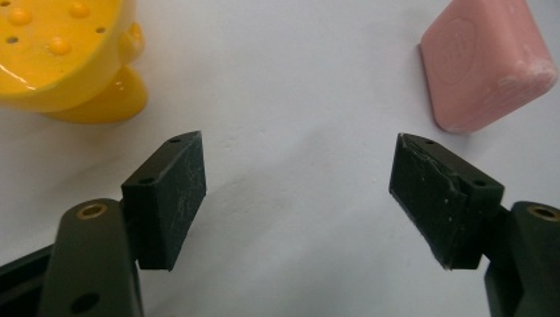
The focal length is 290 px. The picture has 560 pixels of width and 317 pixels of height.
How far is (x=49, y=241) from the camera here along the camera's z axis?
4.31 inches

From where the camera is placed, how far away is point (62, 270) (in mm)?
54

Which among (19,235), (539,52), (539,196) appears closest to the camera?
(19,235)

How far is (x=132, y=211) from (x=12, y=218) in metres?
0.076

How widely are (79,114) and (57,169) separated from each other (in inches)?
1.00

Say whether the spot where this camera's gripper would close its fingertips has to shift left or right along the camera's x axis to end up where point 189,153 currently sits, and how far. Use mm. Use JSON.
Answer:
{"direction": "left", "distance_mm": 34}

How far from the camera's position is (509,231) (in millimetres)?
67

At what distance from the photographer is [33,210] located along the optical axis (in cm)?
11.2

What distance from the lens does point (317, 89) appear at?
167mm

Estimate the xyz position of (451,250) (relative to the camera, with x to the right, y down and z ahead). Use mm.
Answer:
(46, 25, 77)

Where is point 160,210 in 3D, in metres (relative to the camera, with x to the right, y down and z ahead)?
(-0.031, 0.013, 0.073)

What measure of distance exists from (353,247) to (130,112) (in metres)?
0.121

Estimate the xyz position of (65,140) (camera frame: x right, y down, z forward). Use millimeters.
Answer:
(-95, -8, 126)

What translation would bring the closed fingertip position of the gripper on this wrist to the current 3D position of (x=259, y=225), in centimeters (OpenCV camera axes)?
(-1.4, 3.4, 2.0)

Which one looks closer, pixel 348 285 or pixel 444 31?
pixel 348 285

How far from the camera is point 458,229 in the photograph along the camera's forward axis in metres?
0.075

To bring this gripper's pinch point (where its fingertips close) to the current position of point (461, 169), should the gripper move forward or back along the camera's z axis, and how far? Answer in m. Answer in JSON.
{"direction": "back", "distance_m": 0.028}

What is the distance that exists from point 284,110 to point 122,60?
8.1 centimetres

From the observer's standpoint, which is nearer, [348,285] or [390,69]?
[348,285]

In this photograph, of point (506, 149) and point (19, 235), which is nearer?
point (19, 235)

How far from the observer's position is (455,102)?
157mm

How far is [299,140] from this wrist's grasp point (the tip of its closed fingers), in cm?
4.3

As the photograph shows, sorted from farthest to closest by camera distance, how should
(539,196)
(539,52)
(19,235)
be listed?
(539,196) > (539,52) > (19,235)

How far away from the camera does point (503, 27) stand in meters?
0.140

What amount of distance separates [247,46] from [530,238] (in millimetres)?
154

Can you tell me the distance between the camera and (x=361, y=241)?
0.442ft

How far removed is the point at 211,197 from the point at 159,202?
0.186 ft
